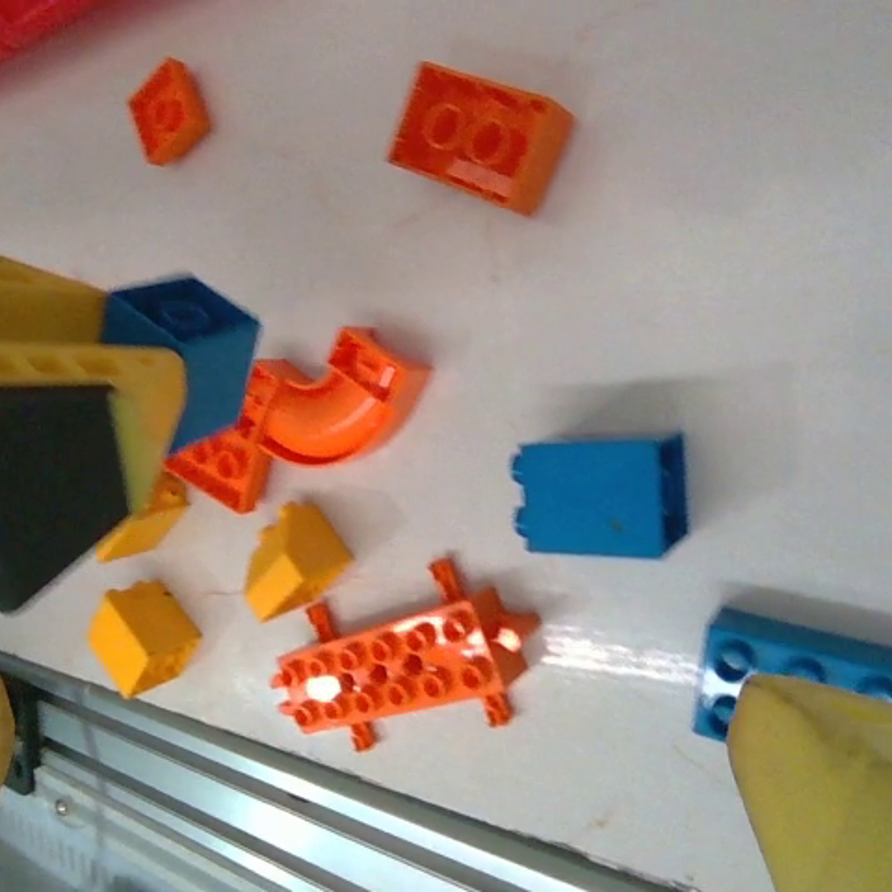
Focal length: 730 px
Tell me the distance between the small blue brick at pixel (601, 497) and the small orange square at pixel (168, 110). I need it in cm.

24.5 cm

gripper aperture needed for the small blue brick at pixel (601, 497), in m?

0.031 m

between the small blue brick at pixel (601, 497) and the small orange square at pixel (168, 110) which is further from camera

The small orange square

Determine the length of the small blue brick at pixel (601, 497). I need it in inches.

1.7 in

